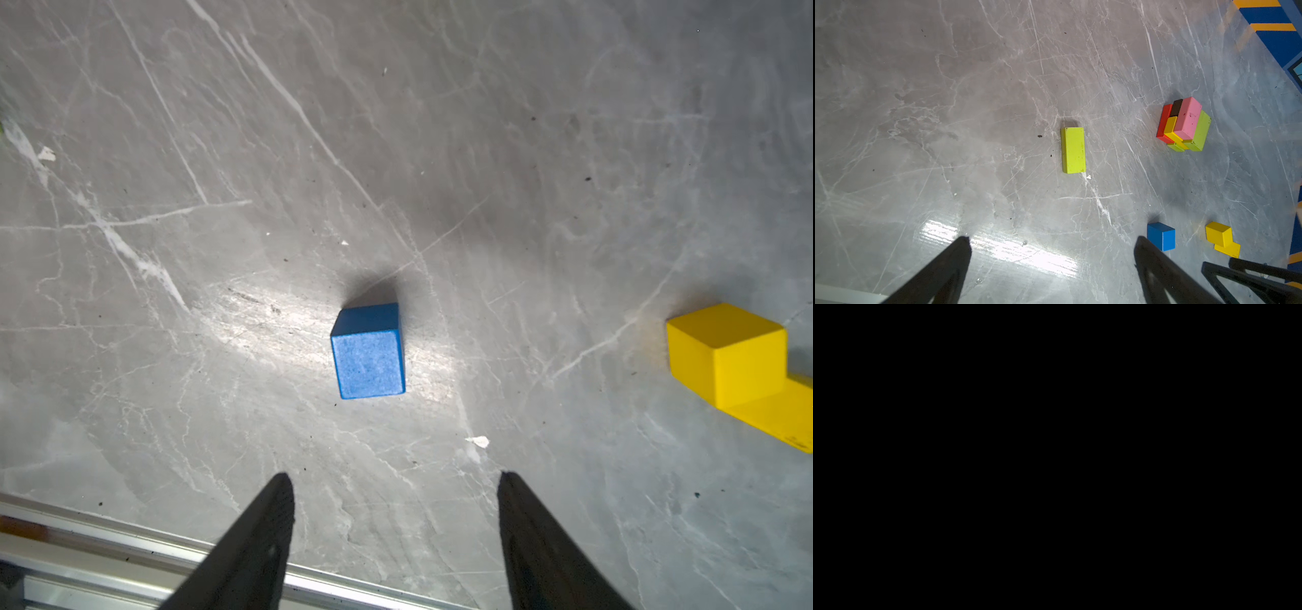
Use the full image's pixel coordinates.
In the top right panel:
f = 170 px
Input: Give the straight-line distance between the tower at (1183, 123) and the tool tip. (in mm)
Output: 291 millimetres
